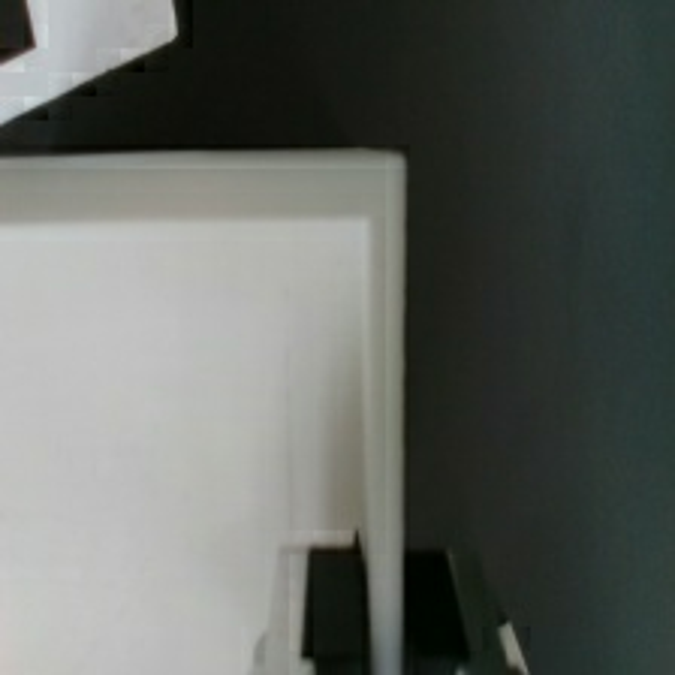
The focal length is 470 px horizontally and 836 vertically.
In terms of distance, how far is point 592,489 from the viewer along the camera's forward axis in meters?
0.193

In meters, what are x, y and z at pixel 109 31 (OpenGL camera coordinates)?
(-0.081, 0.059, -0.167)

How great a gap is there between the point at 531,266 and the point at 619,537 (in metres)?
0.076

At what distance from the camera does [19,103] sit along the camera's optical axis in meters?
0.169

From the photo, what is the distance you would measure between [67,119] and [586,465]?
8.28 inches

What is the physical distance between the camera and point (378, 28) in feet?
0.558

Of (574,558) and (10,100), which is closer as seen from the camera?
(10,100)

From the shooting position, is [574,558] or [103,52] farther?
[574,558]

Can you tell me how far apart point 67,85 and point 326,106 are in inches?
3.61

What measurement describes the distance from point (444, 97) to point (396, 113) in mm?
18

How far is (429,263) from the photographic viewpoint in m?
0.181

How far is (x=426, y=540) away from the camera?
19.5 cm

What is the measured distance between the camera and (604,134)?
0.575 feet

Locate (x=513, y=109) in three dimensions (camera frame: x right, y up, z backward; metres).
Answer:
(0.062, 0.046, -0.174)

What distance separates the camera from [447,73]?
0.172 meters

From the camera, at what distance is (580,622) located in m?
0.200
